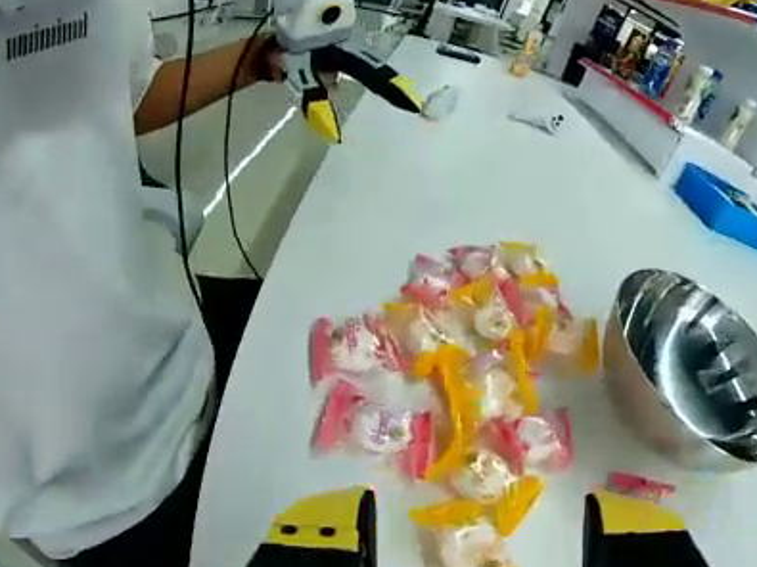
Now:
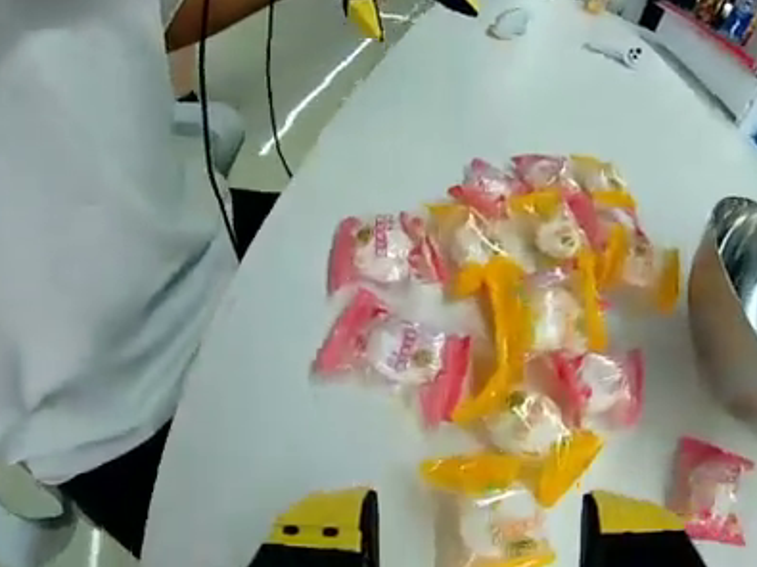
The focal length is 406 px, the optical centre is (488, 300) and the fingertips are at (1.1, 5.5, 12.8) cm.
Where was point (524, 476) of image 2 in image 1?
[485, 514]
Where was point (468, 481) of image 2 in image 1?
[443, 521]
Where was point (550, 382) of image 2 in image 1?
[496, 442]
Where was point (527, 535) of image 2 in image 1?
[493, 558]
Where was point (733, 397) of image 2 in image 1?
[651, 436]
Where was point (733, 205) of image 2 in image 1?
[638, 278]
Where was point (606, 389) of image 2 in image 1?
[542, 443]
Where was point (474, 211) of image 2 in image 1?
[422, 307]
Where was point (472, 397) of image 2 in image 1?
[438, 459]
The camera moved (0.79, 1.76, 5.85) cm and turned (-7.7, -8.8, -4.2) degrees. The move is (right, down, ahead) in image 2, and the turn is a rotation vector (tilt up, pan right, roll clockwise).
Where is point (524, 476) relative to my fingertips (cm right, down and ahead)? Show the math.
Same point in image 1: (485, 514)
Lens distortion: too large to triangulate
Depth ≈ 17.3 cm
Right of the camera ≈ 1.6 cm
Down from the camera ≈ 8.1 cm
From the fingertips = (right, down, depth) − fingertips = (1.6, 8.1, 17.3) − (1.1, 5.5, 12.8) = (0.5, 2.6, 4.5) cm
Between the fingers? no
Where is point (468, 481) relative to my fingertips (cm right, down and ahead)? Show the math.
Same point in image 1: (443, 521)
Lens distortion: too large to triangulate
Depth ≈ 15.2 cm
Right of the camera ≈ -0.8 cm
Down from the camera ≈ 7.3 cm
From the fingertips = (right, down, depth) − fingertips = (-0.8, 7.3, 15.2) − (1.1, 5.5, 12.8) = (-1.9, 1.8, 2.4) cm
Between the fingers? no
